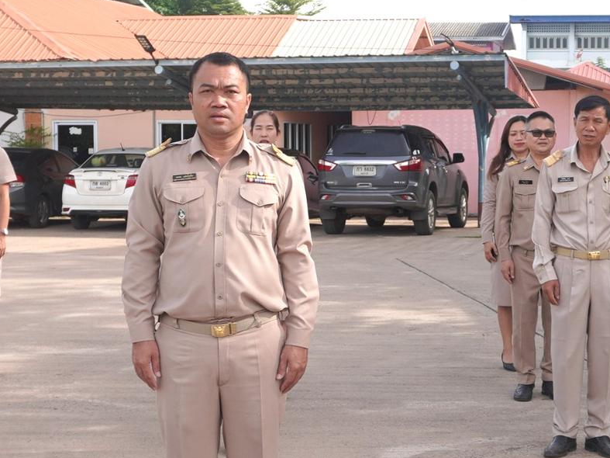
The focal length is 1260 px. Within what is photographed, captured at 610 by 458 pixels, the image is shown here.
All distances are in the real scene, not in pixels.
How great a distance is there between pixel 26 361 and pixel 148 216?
565 cm

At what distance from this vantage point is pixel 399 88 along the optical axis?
2651cm

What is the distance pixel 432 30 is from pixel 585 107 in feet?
236

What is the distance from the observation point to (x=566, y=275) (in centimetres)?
637

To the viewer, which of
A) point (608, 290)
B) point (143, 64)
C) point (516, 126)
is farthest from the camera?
point (143, 64)

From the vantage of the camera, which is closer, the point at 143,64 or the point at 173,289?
the point at 173,289

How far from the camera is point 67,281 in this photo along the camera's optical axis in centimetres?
1530

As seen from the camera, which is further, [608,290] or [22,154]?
[22,154]

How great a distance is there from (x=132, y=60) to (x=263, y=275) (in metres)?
21.2

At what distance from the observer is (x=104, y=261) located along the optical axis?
1813cm

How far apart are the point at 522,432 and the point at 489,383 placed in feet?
5.00

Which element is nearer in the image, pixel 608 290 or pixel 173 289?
pixel 173 289

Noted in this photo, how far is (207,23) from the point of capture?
3789 cm

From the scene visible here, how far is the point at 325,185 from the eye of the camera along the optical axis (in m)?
22.5

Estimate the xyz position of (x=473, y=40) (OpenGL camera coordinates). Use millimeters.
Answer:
(8874, 9940, -66427)

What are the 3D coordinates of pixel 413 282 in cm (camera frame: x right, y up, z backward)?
(129, -63, -1492)

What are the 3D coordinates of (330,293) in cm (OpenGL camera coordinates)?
(28, -70, -1389)

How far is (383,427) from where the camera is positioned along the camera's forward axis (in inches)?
280

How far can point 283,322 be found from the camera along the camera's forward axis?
433 cm

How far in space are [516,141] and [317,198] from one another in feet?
52.4

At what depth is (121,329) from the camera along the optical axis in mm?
11133

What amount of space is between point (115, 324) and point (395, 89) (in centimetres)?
1619

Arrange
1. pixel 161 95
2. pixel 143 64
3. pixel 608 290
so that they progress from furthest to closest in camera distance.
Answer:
1. pixel 161 95
2. pixel 143 64
3. pixel 608 290
